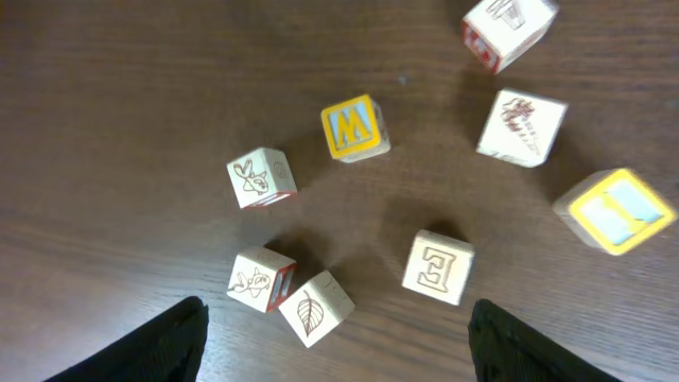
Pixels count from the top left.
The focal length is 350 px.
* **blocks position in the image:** (437, 264)
